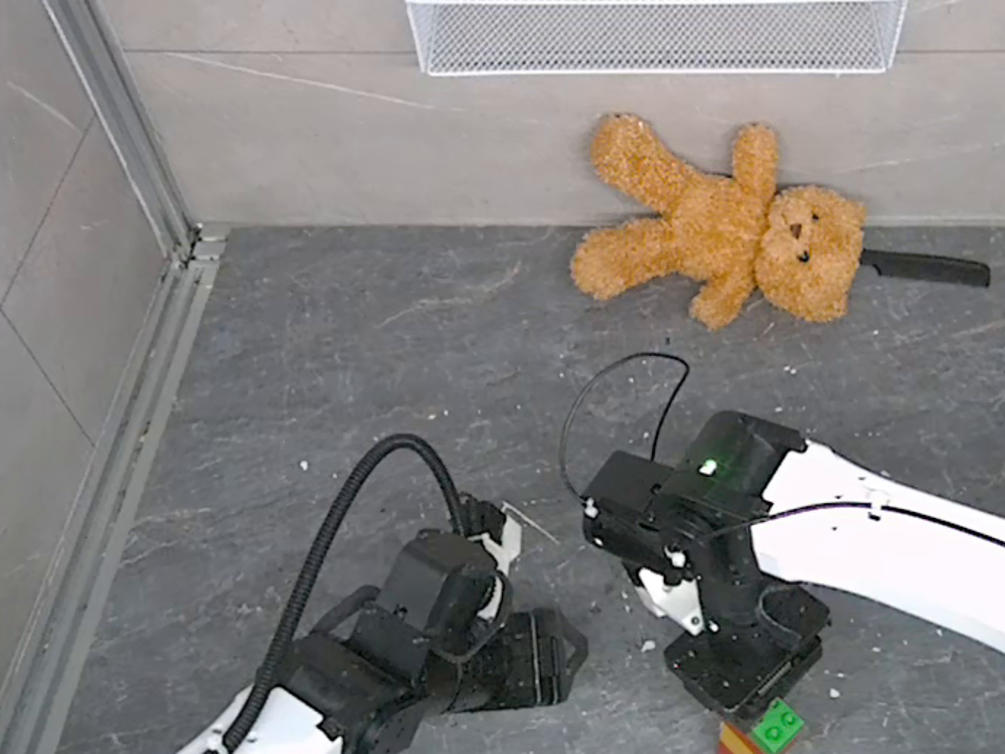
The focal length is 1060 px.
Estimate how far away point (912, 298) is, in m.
1.176
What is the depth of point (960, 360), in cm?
111.8
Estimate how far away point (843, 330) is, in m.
1.140
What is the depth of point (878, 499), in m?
0.551
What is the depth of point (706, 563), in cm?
58.0
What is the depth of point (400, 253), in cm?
121.3
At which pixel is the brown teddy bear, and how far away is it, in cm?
(743, 241), 113.6 cm
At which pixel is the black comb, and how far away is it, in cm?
(970, 271), 119.9 cm
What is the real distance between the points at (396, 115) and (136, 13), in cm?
26.7
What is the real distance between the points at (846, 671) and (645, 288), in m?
0.453
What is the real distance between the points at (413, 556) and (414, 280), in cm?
57.7
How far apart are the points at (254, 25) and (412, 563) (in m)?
0.647
